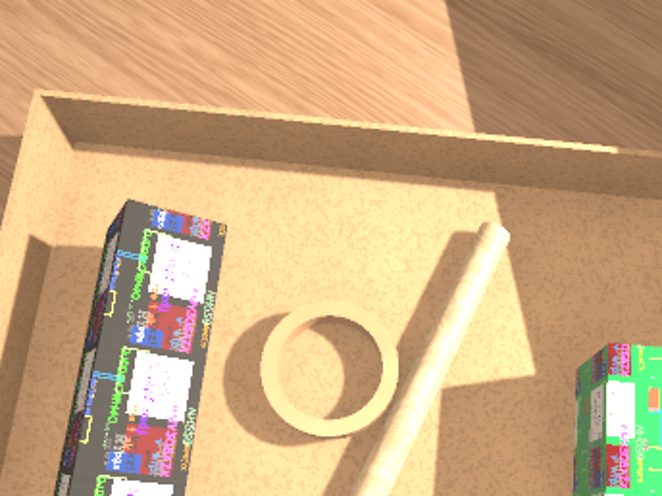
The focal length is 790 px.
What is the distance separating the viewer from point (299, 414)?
551 millimetres

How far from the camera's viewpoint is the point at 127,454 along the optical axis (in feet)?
1.600

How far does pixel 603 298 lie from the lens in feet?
1.952

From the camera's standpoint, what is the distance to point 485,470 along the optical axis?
1.824 ft

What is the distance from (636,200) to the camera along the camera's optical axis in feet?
2.037

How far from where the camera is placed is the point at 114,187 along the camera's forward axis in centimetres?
64.0

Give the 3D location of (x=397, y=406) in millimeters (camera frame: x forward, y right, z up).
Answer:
(553, 48, -113)

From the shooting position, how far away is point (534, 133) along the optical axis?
64.7cm

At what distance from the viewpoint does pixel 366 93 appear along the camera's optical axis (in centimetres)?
66.4

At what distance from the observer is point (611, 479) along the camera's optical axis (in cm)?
46.6

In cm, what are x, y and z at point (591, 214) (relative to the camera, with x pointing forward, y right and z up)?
(61.8, 20.8, 2.7)
